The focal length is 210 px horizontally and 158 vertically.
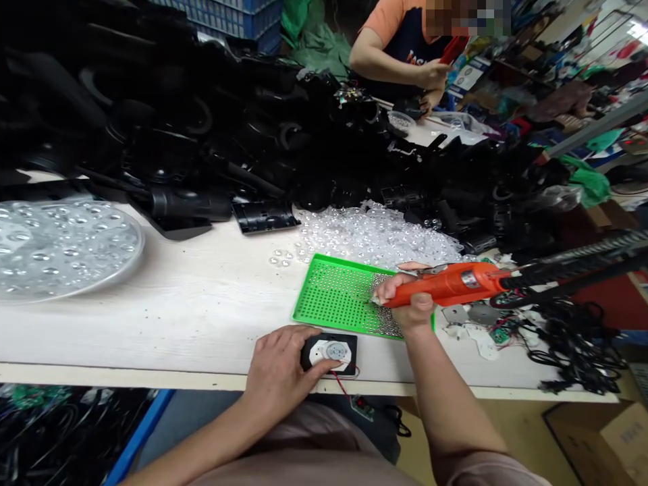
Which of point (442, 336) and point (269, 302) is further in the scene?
point (442, 336)

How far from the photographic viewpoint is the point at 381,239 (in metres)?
0.410

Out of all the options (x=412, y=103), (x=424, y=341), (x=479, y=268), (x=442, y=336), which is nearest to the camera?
(x=479, y=268)

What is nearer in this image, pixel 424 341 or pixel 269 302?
pixel 424 341

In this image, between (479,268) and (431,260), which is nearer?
(479,268)

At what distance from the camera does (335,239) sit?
43.8cm

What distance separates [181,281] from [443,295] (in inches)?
14.39

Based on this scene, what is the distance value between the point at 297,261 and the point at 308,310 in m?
0.115

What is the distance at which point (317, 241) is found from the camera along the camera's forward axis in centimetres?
42.8

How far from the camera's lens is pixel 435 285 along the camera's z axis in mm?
206

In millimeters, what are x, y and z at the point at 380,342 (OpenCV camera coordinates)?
(95, 218, 345)

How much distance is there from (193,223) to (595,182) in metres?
1.510

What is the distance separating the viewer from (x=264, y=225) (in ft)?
1.411

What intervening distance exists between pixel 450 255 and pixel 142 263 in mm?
568

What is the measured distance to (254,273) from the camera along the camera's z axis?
37.8 cm

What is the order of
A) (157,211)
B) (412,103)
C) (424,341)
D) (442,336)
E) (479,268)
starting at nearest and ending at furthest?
(479,268), (424,341), (157,211), (442,336), (412,103)

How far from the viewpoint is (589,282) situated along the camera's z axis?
0.505m

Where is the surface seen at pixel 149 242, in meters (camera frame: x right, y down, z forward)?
(-0.276, -0.001, 0.358)

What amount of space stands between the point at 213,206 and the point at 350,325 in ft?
1.143

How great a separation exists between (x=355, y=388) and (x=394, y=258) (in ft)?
0.900

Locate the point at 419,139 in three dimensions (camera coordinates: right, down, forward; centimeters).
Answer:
(35.5, -50.6, 78.4)

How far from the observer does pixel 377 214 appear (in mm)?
434

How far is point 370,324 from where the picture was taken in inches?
14.14
